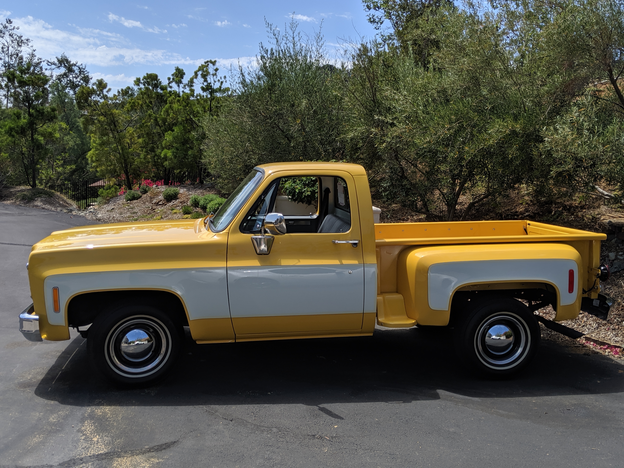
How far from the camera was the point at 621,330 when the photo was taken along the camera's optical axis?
6.34m

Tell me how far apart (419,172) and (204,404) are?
27.0ft

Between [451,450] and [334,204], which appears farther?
[334,204]

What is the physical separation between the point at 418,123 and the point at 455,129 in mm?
817

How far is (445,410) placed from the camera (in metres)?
4.39

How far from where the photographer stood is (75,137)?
45500mm

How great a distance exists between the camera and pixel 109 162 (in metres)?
23.3

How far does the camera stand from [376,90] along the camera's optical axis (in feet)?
35.2

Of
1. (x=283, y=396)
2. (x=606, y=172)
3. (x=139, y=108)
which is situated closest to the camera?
(x=283, y=396)

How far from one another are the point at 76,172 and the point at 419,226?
151 ft

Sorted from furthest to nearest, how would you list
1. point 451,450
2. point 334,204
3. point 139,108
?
point 139,108 → point 334,204 → point 451,450

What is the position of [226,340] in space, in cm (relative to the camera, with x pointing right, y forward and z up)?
(-79, 471, -99)

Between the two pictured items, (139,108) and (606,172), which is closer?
(606,172)

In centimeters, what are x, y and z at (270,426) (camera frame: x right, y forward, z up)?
(-33, 408, -155)

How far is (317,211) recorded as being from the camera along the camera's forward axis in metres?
5.88

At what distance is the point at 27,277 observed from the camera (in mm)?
8898

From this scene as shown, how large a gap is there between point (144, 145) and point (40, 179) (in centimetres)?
986

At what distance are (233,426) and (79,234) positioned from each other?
97.4 inches

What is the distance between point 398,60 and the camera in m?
11.3

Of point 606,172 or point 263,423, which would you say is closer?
point 263,423

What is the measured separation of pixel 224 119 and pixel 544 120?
11999 mm

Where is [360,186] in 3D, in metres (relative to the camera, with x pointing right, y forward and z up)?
(0.47, 4.86, 0.46)

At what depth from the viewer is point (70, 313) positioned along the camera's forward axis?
472 centimetres
